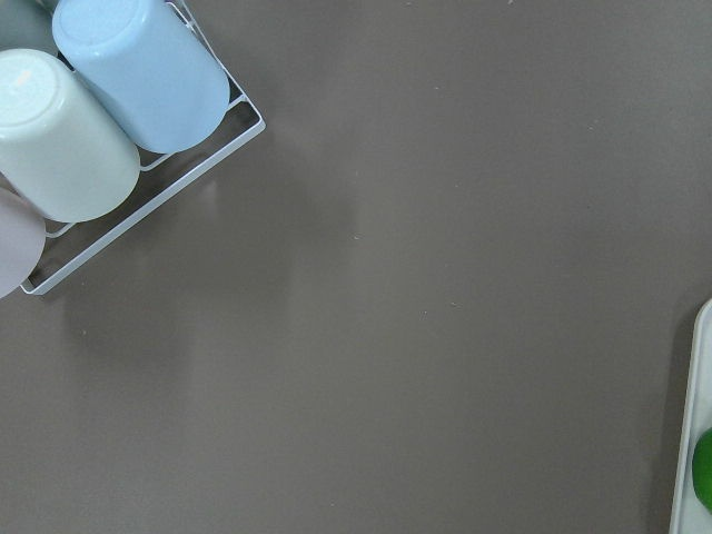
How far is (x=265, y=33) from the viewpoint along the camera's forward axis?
42.7cm

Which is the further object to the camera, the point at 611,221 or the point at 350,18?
the point at 350,18

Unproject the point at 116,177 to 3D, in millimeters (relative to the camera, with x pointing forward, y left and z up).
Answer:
(315, 146, 56)

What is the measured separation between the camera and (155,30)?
0.267 m

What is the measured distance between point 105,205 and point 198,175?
0.336ft

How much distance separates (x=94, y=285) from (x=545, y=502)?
1.247ft

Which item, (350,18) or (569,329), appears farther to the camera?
(350,18)

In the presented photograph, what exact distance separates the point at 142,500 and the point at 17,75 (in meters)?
0.299

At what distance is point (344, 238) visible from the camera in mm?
405

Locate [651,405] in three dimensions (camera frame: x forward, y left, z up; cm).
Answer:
(38.2, -21.8, -10.0)

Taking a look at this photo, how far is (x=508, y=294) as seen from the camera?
0.396 metres

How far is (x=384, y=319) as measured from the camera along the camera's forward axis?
0.397 meters

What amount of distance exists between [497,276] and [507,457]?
0.441 ft

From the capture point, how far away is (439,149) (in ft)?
1.347

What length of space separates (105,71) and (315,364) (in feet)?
0.779

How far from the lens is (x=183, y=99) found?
0.301 metres

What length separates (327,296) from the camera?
40.0cm

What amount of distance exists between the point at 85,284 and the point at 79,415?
0.101 metres

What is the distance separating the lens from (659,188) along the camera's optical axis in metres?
0.401

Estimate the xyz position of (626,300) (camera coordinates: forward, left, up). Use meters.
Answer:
(0.392, -0.205, -0.023)
